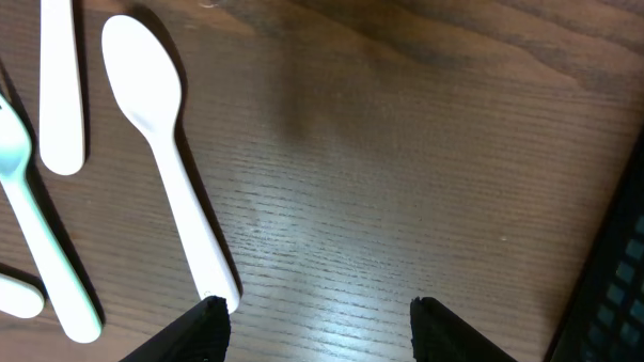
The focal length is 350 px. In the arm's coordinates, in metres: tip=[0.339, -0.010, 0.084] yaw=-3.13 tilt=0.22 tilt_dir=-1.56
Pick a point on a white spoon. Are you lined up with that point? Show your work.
White spoon: pixel (0, 292)
Where the gripper would land: (314, 214)
Error right in the image ≈ -0.182 m
Error up in the image ≈ -0.049 m
Image right, in the arm's axes = (cos(yaw), sin(yaw)) = (cos(-3.13), sin(-3.13)) = (-1.000, -0.012)
Image up, in the arm's axes = (-sin(yaw), cos(yaw)) = (0.012, -1.000)
Move = error right × image right + error up × image up = -0.182 × (-1.000, -0.012) + (-0.049) × (0.012, -1.000) = (0.181, 0.051) m
Target = tip + move = (0.339, -0.010) + (0.181, 0.051) = (0.520, 0.041) m
Length of the move = √(0.181² + 0.051²) = 0.188 m
Lined up (within 0.02 m)? 0.188 ≥ 0.02, so no
